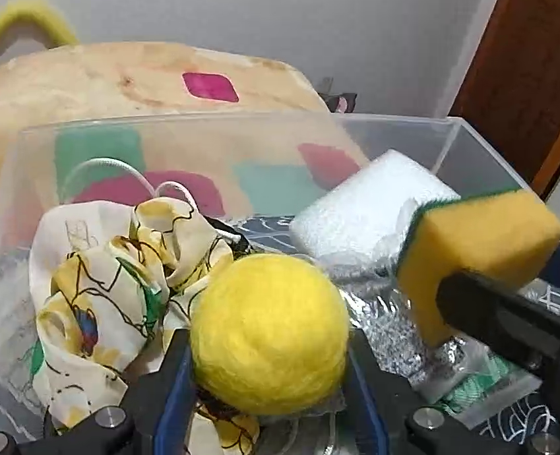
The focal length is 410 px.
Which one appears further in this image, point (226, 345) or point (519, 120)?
point (519, 120)

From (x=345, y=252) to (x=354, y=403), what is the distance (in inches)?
2.99

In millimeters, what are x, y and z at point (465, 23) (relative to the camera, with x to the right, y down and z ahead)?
(1027, -1134, 1874)

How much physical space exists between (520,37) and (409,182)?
82.37 inches

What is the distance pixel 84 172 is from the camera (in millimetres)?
164

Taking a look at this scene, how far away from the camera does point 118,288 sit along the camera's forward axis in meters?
0.102

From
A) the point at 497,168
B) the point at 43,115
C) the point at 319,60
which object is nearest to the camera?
the point at 497,168

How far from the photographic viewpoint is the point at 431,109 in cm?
224.3

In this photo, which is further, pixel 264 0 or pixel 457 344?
pixel 264 0

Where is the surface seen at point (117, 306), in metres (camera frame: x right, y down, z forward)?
(-0.043, 0.021, 0.100)

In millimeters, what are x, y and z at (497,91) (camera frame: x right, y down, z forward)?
(1154, -726, 1853)

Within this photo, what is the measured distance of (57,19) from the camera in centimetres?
108.0

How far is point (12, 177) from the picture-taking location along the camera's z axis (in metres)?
0.128

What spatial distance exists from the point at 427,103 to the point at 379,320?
2340 millimetres

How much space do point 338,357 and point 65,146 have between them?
140 millimetres

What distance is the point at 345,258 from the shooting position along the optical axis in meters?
0.155

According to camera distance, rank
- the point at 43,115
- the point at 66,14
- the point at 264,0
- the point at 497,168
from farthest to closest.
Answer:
1. the point at 264,0
2. the point at 66,14
3. the point at 43,115
4. the point at 497,168

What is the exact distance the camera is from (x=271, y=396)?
9.7cm

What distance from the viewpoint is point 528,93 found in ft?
5.522

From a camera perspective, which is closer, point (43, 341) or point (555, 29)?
point (43, 341)

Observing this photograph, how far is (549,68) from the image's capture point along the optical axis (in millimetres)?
1541

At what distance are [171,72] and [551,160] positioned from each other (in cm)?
114.9

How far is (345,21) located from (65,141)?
172.3cm
